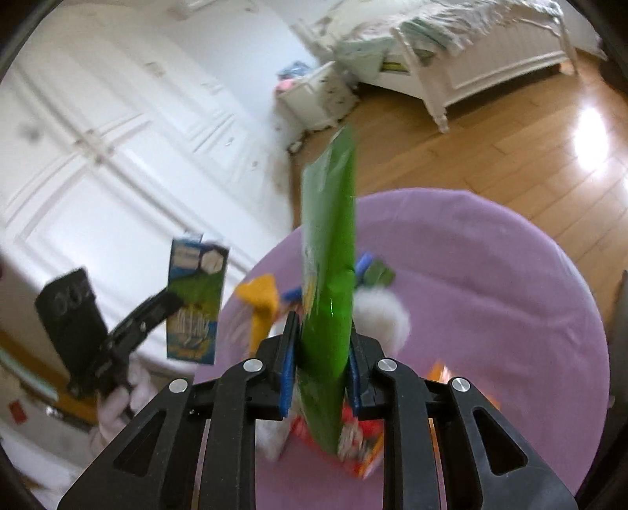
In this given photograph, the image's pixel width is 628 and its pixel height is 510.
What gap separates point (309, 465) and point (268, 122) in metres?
2.62

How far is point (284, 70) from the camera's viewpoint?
207.2 cm

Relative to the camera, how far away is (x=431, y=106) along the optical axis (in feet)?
3.49

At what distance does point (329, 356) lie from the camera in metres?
0.09

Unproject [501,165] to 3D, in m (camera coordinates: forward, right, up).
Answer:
(0.834, 0.889, 0.458)

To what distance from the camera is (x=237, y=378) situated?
6.9cm

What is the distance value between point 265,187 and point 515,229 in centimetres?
139.3

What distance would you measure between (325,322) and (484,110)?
178.2cm

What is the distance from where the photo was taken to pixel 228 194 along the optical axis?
3.356 feet

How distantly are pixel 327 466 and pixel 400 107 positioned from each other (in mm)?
2252

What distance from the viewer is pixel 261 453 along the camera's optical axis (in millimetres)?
232

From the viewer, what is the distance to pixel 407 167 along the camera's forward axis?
4.055 ft

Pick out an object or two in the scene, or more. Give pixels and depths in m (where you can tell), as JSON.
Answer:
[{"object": "purple cloth", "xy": [491, 275], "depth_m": 0.192}, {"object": "yellow wrapper", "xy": [261, 298], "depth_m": 0.362}, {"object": "flat green packet", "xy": [330, 275]}, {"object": "red-orange packet", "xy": [361, 443], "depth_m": 0.158}]

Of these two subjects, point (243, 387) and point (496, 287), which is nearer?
point (243, 387)

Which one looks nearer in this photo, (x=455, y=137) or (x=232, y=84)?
(x=455, y=137)

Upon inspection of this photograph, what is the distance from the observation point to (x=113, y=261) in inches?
17.69

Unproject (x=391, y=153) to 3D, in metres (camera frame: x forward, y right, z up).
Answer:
(1.401, 0.495, 0.698)

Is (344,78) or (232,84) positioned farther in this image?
(344,78)
